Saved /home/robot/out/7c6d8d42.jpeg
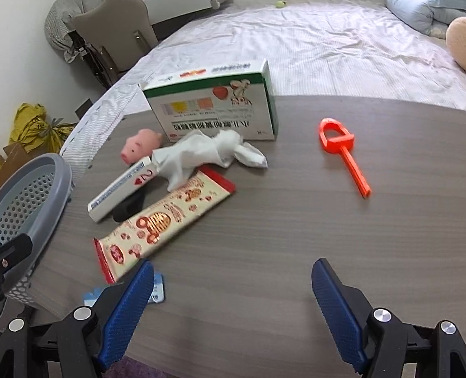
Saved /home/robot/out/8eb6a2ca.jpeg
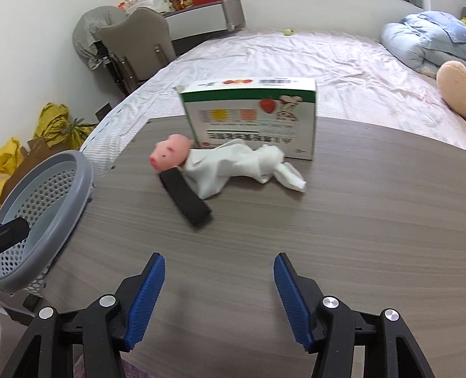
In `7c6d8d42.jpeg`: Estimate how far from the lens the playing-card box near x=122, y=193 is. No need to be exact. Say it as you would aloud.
twenty-three centimetres
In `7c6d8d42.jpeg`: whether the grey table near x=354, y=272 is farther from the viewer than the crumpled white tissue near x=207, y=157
no
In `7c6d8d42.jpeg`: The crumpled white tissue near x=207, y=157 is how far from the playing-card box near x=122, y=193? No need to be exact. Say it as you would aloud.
nine centimetres
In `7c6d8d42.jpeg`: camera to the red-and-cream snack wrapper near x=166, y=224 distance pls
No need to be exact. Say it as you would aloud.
twenty centimetres
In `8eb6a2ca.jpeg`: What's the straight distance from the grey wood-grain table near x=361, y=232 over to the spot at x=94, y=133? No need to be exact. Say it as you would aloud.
seventy-seven centimetres
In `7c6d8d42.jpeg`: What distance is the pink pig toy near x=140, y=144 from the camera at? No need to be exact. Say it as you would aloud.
twenty-five centimetres
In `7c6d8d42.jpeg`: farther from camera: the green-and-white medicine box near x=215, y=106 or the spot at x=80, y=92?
the spot at x=80, y=92
